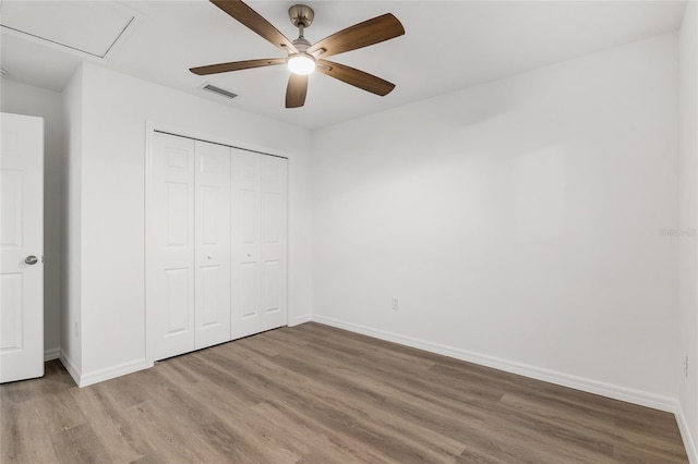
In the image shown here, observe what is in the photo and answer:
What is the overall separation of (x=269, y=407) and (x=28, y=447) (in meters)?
1.30

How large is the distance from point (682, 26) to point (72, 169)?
14.9 feet

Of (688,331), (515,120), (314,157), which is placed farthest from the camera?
(314,157)

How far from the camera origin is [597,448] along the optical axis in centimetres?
186

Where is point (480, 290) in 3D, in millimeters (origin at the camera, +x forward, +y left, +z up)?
(3025, -1193, -530)

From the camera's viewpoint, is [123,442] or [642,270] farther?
[642,270]

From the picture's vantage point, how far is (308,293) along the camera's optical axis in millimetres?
4406

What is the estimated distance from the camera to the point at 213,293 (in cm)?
346

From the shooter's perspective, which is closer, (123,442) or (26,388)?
(123,442)

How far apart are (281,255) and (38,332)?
7.45ft

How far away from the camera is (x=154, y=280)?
3008mm

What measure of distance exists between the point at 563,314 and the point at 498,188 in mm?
1129

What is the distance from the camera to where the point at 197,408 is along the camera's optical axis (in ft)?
7.35

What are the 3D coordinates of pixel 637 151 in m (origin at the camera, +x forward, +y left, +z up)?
(2.32, -2.01, 0.56)

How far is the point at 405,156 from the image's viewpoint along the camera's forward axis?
11.6ft

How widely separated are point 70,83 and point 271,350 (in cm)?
297

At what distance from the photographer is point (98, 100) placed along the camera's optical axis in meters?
2.67

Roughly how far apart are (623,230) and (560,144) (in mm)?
776

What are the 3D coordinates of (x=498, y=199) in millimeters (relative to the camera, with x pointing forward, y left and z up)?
(2928, -1317, 283)

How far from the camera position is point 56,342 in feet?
10.2

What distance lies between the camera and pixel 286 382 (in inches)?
103

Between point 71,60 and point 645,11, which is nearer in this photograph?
point 645,11

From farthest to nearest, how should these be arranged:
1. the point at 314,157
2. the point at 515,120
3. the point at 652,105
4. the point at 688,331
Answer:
the point at 314,157
the point at 515,120
the point at 652,105
the point at 688,331
